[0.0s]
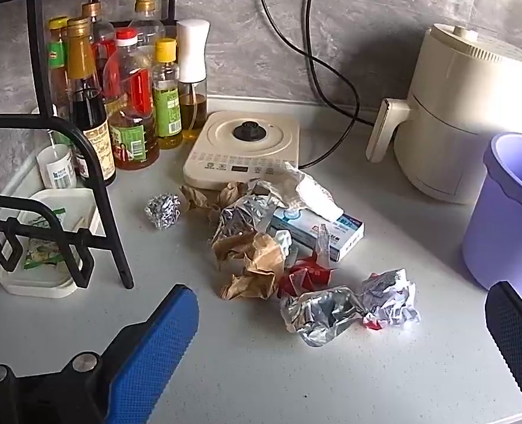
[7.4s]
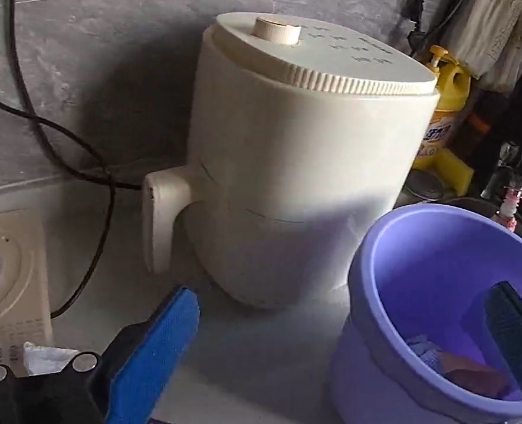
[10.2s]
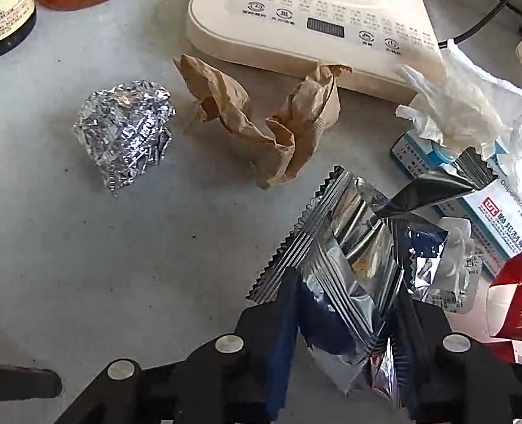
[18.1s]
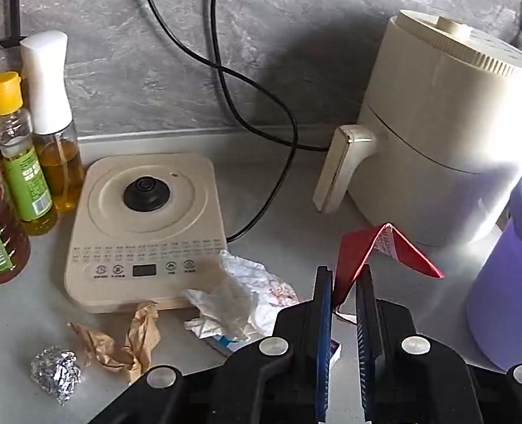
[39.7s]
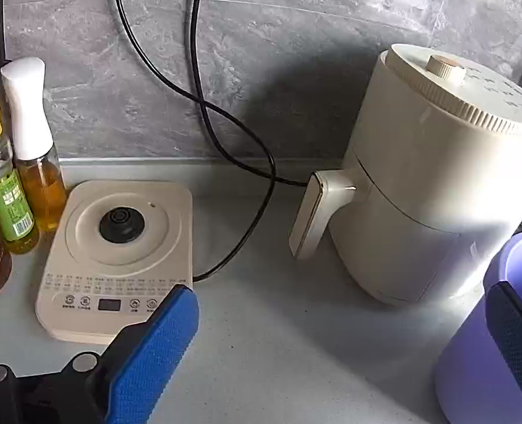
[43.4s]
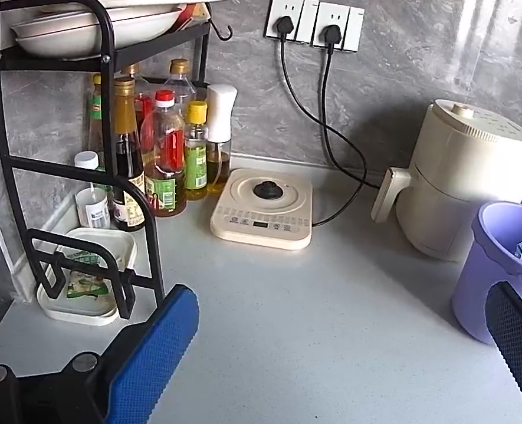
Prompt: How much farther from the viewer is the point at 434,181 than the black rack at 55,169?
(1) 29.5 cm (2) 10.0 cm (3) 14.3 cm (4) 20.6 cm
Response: (4) 20.6 cm

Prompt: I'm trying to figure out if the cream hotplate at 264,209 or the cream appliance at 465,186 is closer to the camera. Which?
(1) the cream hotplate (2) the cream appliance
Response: (2) the cream appliance

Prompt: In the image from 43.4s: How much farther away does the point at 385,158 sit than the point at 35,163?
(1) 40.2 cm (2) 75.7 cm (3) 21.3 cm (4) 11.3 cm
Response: (1) 40.2 cm

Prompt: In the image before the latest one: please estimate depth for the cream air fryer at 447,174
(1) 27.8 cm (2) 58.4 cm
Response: (1) 27.8 cm

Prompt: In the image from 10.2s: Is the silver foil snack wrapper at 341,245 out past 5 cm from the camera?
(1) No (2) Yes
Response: (2) Yes

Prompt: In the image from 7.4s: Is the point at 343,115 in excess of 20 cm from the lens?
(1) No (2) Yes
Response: (2) Yes

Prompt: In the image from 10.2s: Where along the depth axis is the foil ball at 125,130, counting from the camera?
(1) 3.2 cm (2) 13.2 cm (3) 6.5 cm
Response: (2) 13.2 cm

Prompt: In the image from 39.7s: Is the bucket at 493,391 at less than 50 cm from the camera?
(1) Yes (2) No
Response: (1) Yes

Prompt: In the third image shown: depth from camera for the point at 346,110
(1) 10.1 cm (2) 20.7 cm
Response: (2) 20.7 cm

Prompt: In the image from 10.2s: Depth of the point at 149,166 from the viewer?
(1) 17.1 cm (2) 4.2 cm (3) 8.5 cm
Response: (1) 17.1 cm

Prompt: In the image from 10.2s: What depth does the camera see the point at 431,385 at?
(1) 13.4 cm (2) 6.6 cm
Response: (2) 6.6 cm

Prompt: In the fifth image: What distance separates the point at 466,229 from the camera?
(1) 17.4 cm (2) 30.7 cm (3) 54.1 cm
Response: (2) 30.7 cm

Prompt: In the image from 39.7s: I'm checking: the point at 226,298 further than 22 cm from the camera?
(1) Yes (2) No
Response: (1) Yes

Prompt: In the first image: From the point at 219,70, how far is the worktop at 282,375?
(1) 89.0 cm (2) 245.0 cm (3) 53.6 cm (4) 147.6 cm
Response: (3) 53.6 cm

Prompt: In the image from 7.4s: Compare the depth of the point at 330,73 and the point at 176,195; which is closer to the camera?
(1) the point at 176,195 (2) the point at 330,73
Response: (2) the point at 330,73

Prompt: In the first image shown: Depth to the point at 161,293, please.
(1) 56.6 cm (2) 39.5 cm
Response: (2) 39.5 cm

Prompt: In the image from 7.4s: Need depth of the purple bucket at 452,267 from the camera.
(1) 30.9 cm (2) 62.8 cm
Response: (1) 30.9 cm

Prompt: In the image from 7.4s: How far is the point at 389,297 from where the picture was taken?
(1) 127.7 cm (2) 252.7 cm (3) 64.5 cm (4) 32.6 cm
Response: (4) 32.6 cm

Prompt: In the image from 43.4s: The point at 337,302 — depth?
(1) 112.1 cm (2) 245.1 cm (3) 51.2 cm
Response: (3) 51.2 cm

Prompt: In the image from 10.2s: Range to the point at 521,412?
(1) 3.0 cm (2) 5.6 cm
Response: (2) 5.6 cm

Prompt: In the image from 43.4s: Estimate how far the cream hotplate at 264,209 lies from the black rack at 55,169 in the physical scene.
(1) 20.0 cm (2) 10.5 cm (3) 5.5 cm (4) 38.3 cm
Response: (4) 38.3 cm

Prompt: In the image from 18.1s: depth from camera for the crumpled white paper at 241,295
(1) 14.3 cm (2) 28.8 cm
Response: (2) 28.8 cm

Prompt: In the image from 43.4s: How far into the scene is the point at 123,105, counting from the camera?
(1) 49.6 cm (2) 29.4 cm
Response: (1) 49.6 cm

